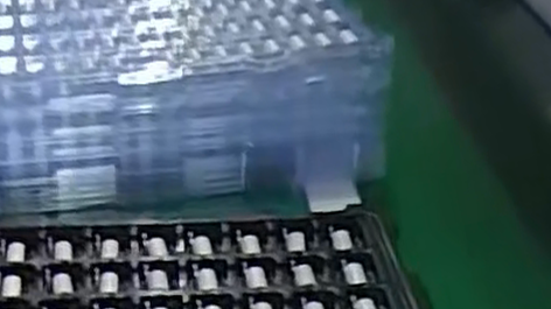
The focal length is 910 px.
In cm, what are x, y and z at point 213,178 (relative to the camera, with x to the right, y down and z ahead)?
(-4.8, 1.9, 69.2)

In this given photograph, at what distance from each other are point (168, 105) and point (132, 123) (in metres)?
0.029

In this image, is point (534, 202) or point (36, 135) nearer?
point (36, 135)

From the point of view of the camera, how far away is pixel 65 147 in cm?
65.2

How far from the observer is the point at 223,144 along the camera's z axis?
677 mm

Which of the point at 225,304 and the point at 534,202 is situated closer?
the point at 225,304

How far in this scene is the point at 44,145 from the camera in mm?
647

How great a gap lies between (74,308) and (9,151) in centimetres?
14.6

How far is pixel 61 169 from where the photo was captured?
65.6cm

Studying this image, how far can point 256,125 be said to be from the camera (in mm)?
683

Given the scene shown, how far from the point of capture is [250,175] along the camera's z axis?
69.4 cm

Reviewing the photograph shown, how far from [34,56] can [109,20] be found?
0.083m

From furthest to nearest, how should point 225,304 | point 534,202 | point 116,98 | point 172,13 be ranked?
point 534,202, point 172,13, point 116,98, point 225,304

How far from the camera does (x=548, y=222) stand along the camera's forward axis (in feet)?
5.028

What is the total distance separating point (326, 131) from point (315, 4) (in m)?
0.130

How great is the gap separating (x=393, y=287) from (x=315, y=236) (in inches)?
3.21

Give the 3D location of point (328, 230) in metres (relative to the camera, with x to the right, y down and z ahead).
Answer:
(0.037, 0.053, 0.644)

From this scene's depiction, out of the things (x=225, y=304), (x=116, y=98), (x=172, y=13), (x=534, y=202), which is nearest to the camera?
(x=225, y=304)

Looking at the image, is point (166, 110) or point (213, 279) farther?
point (166, 110)

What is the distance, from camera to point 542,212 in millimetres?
1536

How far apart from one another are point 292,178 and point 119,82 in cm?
15.2

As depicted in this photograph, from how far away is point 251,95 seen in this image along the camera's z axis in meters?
0.664

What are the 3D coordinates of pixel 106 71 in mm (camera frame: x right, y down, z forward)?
(-119, -59, 639)
